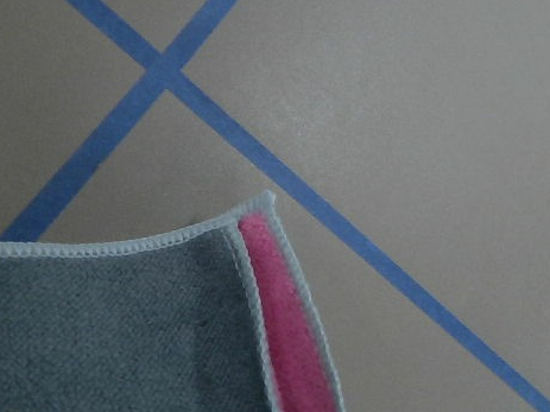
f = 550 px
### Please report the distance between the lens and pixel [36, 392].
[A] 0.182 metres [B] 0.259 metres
A

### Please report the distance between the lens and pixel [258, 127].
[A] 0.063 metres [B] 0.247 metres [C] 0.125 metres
B

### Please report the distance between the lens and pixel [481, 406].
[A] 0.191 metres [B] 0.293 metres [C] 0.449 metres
B

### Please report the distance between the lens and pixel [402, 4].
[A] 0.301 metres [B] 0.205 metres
A

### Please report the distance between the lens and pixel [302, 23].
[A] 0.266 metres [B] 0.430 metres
A

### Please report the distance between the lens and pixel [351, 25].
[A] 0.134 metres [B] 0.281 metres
B

